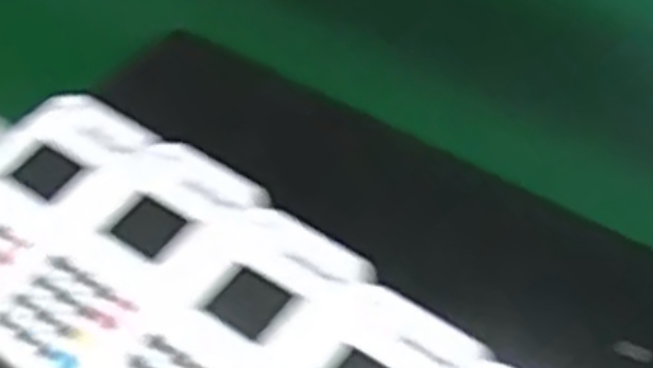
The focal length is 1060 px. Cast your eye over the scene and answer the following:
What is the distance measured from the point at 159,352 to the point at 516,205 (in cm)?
16.8

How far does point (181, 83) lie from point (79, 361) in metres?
0.18

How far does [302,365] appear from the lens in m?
0.41

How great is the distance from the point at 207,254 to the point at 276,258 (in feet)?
0.10

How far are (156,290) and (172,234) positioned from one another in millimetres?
29

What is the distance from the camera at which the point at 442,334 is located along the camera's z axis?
1.369ft

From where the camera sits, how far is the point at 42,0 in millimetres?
1367

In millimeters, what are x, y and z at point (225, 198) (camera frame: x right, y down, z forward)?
(-45, 6, 472)

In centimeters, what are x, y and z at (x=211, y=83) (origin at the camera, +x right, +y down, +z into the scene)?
(-6.0, -5.2, 55.5)

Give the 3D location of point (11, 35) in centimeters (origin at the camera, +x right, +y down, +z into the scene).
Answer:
(-41.1, -19.4, 140.2)

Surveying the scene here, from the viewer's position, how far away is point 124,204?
0.47 meters

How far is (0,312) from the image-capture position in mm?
450

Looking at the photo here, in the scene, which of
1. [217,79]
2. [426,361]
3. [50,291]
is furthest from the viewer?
[217,79]

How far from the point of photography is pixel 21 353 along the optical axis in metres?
0.44

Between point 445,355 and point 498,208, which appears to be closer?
point 445,355

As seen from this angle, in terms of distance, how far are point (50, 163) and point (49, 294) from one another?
0.241 ft

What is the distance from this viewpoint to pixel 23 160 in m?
0.50

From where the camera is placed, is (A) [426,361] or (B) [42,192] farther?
(B) [42,192]

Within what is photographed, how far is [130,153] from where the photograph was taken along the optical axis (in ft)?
1.63

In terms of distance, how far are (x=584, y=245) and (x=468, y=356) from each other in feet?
0.26

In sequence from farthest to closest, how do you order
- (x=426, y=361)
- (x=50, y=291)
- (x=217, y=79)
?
(x=217, y=79) > (x=50, y=291) > (x=426, y=361)

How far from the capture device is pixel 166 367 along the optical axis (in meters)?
0.42

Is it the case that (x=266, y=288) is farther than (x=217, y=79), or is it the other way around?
(x=217, y=79)
